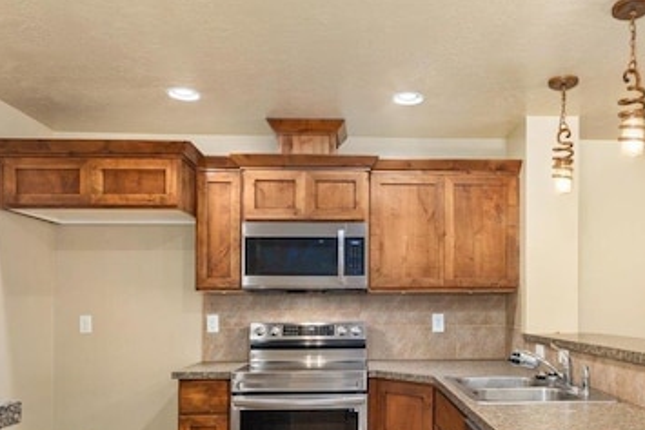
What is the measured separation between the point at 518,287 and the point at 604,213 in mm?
920

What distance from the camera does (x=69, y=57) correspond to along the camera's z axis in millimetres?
2692

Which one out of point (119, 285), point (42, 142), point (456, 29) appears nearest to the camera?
point (456, 29)

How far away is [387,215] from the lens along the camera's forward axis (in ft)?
11.5

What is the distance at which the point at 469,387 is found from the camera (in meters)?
2.62

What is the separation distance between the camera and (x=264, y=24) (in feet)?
7.47

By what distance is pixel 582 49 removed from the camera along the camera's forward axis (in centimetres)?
233

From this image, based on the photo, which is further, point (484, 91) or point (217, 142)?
point (217, 142)

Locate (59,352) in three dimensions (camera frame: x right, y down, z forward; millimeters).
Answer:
(-1662, 891, 3918)

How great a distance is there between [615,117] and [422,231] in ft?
4.40

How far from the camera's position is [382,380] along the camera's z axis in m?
3.26

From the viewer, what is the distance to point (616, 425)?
166cm

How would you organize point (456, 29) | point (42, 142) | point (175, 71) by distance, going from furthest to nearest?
1. point (42, 142)
2. point (175, 71)
3. point (456, 29)

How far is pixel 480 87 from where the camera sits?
9.35ft

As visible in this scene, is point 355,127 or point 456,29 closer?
point 456,29

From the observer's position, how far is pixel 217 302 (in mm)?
3885

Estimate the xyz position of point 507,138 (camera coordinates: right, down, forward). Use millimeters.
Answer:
(1260, -517, 3770)

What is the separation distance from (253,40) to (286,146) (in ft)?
4.04

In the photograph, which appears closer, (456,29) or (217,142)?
(456,29)

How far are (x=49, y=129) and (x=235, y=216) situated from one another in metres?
1.35

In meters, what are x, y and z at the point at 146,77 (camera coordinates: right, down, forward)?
(-0.83, -0.66, 2.91)

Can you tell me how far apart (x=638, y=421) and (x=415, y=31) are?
1.62 meters

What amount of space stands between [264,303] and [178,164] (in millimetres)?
1077
